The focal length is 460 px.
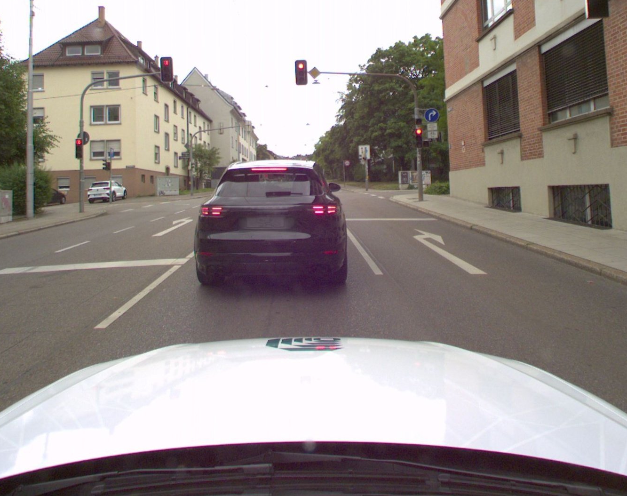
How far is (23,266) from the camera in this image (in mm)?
8153

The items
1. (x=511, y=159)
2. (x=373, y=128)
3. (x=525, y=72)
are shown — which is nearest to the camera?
(x=525, y=72)

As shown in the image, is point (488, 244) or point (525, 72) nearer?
point (488, 244)

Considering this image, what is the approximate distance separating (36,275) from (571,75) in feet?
39.5

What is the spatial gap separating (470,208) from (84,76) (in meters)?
33.8

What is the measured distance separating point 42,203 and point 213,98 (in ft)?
171

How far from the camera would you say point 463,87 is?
17.0 metres

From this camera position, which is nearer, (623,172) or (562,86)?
(623,172)

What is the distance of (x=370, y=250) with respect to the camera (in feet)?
28.0

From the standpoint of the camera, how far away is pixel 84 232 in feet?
43.1

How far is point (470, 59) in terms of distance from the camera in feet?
53.6

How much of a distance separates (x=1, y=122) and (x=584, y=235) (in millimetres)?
21278

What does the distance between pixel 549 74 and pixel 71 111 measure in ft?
119

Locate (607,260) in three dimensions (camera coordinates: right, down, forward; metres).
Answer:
(4.36, 0.13, 7.09)

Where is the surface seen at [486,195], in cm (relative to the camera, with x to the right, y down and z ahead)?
(602, -189, 1611)

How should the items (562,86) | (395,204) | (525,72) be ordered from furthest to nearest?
(395,204)
(525,72)
(562,86)

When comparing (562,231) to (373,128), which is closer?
(562,231)

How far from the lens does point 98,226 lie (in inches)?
574

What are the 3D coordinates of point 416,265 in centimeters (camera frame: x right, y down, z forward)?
(156, 23, 721)

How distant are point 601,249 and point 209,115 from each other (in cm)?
6481

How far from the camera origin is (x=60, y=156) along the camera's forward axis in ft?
118

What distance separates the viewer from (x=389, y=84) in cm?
3926

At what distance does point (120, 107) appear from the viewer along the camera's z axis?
35.7 metres
